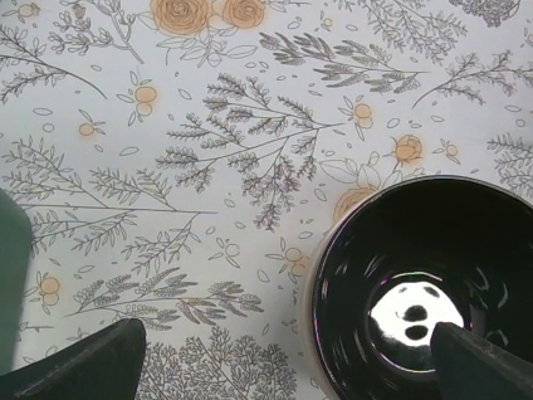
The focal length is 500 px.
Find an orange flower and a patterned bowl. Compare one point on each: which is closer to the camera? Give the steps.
Orange flower: pixel (180, 5), depth ~ 32.1 cm
Patterned bowl: pixel (436, 249), depth ~ 23.1 cm
Compare the depths: 23.1 < 32.1
Answer: patterned bowl
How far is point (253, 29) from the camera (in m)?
0.323
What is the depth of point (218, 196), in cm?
30.1
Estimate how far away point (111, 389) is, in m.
0.125
